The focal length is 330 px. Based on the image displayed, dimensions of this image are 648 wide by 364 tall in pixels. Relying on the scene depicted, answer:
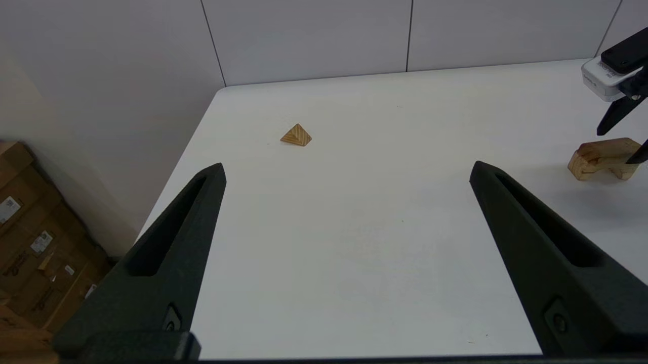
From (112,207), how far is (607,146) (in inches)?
48.68

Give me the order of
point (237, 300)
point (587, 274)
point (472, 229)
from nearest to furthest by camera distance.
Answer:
1. point (587, 274)
2. point (237, 300)
3. point (472, 229)

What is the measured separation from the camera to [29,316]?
0.91 metres

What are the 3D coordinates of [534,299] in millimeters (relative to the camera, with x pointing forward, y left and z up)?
(86, -55, -30)

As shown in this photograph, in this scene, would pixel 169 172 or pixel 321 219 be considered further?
pixel 169 172

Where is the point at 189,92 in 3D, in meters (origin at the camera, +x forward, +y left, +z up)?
(0.738, 0.317, 0.214)

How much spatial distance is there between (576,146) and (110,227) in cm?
130.5

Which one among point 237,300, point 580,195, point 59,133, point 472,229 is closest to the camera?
point 237,300

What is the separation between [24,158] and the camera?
88.6cm

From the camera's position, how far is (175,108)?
76.4 centimetres

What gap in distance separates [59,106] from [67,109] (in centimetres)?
1.5

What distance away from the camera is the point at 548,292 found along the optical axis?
0.263 feet

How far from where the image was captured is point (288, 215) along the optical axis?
40.7 cm

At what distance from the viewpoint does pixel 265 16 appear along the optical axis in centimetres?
64.0

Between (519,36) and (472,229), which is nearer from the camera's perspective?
(472,229)

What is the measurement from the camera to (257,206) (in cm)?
42.4

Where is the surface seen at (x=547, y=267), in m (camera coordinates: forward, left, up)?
(0.081, -0.054, -0.020)

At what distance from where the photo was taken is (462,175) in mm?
443

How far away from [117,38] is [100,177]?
42.1cm

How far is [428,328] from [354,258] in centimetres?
9.9

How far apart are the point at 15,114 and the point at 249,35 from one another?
26.37 inches

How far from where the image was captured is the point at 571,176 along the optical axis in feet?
1.40
